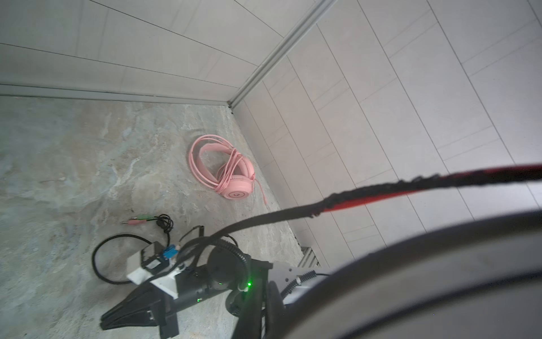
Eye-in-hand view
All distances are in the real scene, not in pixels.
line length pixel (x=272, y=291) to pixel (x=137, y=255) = 270 mm
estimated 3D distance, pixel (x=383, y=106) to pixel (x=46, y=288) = 893 mm
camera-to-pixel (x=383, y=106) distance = 617 mm
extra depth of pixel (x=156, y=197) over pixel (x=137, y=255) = 204 mm
